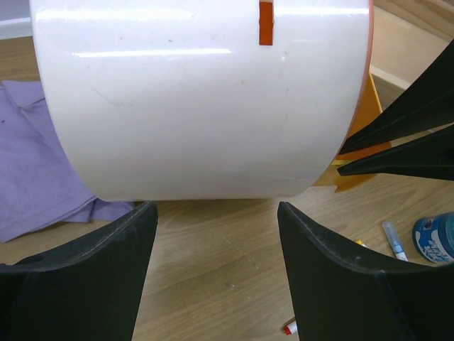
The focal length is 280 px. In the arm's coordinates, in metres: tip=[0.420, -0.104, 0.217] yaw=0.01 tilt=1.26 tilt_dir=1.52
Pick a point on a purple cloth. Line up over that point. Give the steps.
Purple cloth: pixel (35, 177)
Spot straight below the gripper: (194, 251)
Gap right in the picture: about -0.173 m
Gap up in the picture: about 0.068 m
Picture right, in the arm's axes = (cos(yaw), sin(yaw)) = (cos(0.01), sin(0.01)) = (1.000, 0.010)
Picture up, in the arm's axes = (-sin(yaw), cos(yaw)) = (-0.010, 1.000)
Move = gap right * picture right + gap up * picture up = -0.173 * (1.000, 0.010) + 0.068 * (-0.010, 1.000) = (-0.174, 0.066) m
Target = tip + move = (0.420, -0.104) + (-0.174, 0.066) = (0.246, -0.038) m
Length of the move = sqrt((-0.174)^2 + 0.066^2) = 0.186 m
Lined up to begin with (within 0.02 m)? 0.186 >= 0.02, so no
